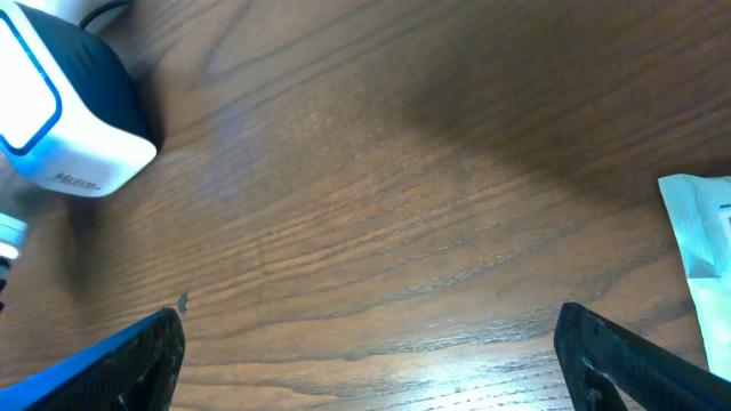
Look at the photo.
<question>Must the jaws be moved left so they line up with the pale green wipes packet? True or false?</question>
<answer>false</answer>
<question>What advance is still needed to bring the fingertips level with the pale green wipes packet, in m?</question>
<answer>approx. 0.06 m</answer>
